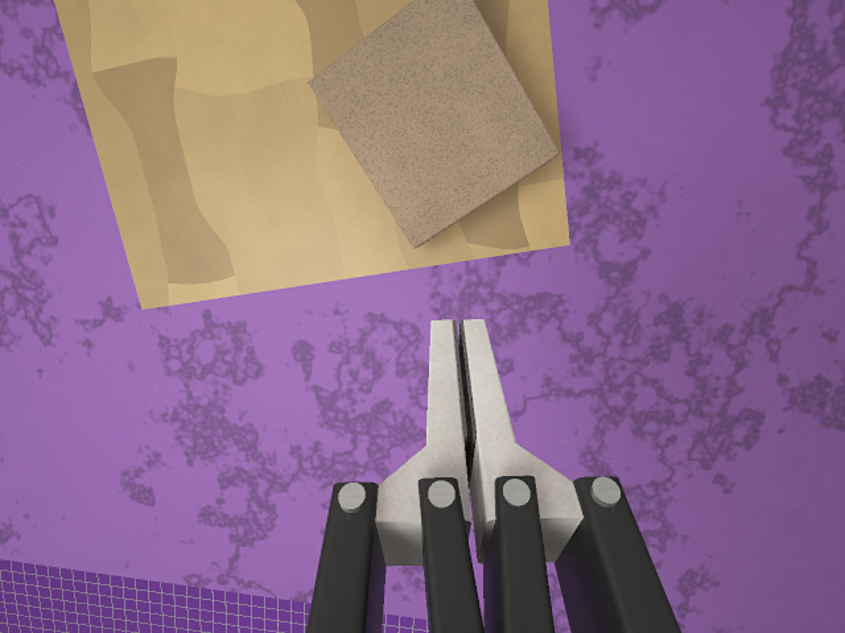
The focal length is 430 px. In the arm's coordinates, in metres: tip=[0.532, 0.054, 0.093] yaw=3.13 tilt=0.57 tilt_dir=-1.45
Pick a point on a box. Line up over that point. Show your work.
Box: pixel (435, 115)
Going straight down, the gripper lands at: (457, 278)
Error right in the picture: about -0.011 m
Error up in the picture: about 0.095 m
Picture right, in the arm's axes = (cos(yaw), sin(yaw)) = (cos(3.13), sin(3.13)) = (-1.000, 0.012)
Picture up, in the arm's axes = (-sin(yaw), cos(yaw)) = (-0.012, -1.000)
Move = error right * picture right + error up * picture up = -0.011 * (-1.000, 0.012) + 0.095 * (-0.012, -1.000) = (0.010, -0.095) m
New position = tip + move = (0.532, 0.054) + (0.010, -0.095) = (0.542, -0.041) m
Length of the move = sqrt(0.010^2 + (-0.095)^2) = 0.096 m
Lined up already (within 0.02 m)? 0.096 >= 0.02, so no
